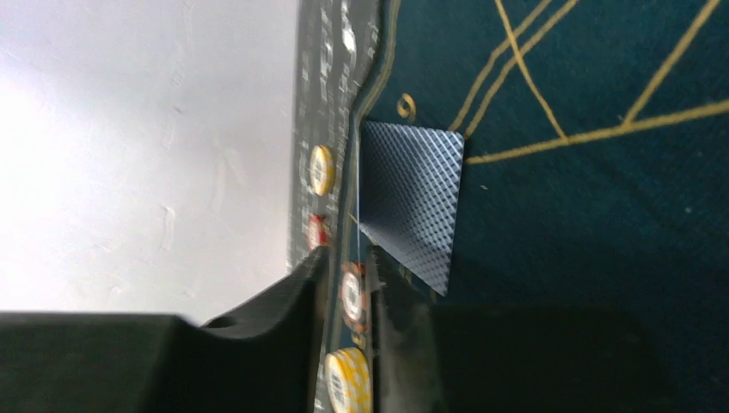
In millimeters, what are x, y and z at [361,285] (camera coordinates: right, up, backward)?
(-2, -40, -202)

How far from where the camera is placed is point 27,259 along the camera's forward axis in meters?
0.400

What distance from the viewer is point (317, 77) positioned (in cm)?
33.1

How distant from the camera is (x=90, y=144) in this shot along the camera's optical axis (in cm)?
38.9

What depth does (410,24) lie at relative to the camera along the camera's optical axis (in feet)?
0.540

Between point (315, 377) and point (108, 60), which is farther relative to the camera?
point (108, 60)

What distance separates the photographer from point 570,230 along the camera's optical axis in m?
0.092

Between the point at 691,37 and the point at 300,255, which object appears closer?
the point at 691,37

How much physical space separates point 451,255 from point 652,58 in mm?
87

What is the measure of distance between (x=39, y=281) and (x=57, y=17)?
27.8 cm

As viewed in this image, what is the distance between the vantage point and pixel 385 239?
0.645ft

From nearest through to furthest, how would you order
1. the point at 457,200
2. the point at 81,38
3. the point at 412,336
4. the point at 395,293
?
the point at 412,336, the point at 395,293, the point at 457,200, the point at 81,38

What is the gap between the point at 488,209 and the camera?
12.1cm

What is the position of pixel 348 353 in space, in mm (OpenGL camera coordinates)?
(-10, -87, -227)

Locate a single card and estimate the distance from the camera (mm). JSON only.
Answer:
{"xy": [413, 202], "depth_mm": 167}

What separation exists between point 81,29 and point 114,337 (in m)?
0.453

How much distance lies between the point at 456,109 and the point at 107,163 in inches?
16.08

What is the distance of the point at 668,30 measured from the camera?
70 millimetres
